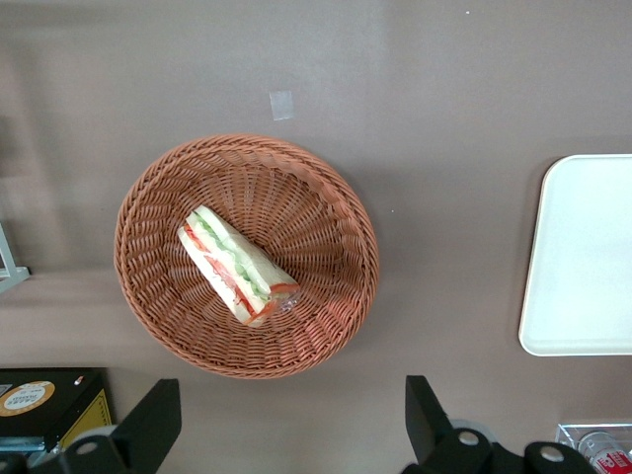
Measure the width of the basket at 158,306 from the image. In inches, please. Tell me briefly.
The basket at 158,306 is roughly 11.5 inches across.
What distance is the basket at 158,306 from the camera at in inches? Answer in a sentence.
The distance between the lens and the basket at 158,306 is 18.3 inches.
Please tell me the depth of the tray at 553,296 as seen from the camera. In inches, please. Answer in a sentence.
By my estimate, the tray at 553,296 is 19.4 inches from the camera.
